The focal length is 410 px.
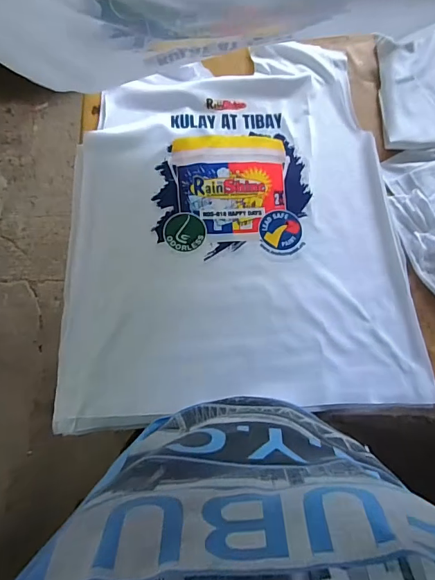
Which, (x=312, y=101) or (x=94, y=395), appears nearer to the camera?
(x=94, y=395)

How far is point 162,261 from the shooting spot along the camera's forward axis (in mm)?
672

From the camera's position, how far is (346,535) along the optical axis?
0.239 metres

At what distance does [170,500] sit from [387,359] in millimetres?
454

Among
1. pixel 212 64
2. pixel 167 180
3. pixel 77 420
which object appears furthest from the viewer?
pixel 212 64

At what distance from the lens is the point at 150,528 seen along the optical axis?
24.6 centimetres

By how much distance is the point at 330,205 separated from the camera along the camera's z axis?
69.4cm

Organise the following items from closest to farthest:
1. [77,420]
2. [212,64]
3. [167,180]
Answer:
[77,420] → [167,180] → [212,64]

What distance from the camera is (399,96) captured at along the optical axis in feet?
2.410

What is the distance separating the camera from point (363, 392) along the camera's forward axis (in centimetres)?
60.7

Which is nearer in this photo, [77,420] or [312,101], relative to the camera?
[77,420]

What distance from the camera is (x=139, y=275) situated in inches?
26.21

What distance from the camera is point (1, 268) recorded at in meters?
1.492

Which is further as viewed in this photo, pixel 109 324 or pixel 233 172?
pixel 233 172

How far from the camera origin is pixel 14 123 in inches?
66.69

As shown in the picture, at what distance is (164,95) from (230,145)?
17.0cm

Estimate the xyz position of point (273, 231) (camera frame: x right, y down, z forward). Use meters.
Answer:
(0.097, -0.106, 0.682)

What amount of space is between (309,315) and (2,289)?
1216 mm

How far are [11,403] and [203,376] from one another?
91.4cm

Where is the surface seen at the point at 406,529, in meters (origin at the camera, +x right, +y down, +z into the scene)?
(0.107, 0.132, 0.240)

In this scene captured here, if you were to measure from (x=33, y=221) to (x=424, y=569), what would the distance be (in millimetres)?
1614

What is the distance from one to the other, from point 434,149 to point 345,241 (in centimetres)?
25.8

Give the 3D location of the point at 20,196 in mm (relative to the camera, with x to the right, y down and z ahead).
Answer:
(-757, -376, 1582)
